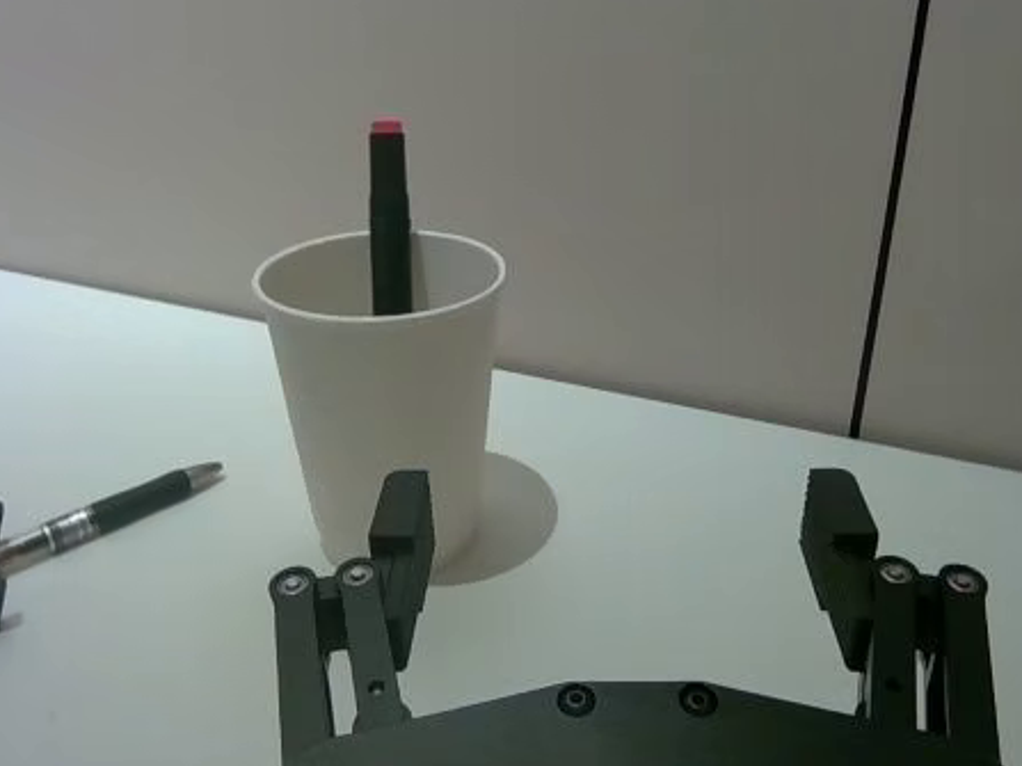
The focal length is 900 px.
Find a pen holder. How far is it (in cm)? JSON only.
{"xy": [387, 394], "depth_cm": 29.2}
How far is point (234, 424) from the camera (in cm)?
43.5
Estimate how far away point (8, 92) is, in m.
0.56
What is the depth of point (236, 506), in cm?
37.5
